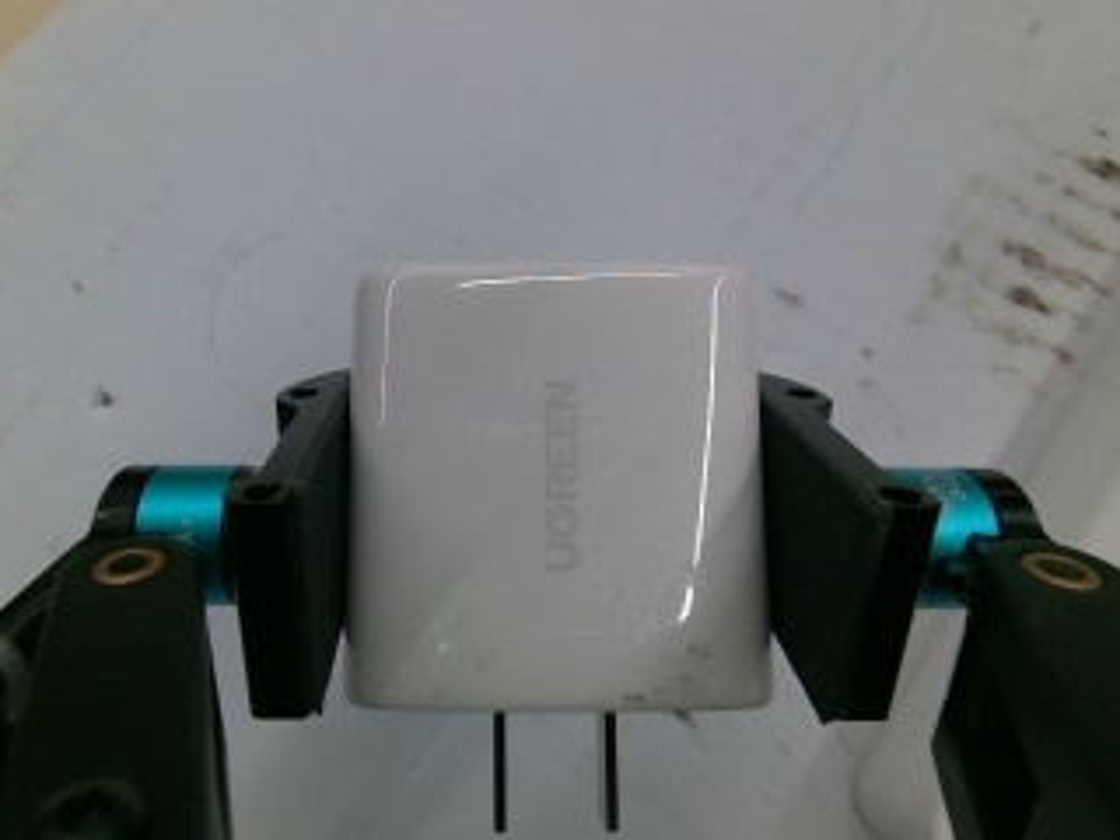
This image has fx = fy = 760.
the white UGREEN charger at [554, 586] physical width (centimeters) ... 5.0
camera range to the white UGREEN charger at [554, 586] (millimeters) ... 91
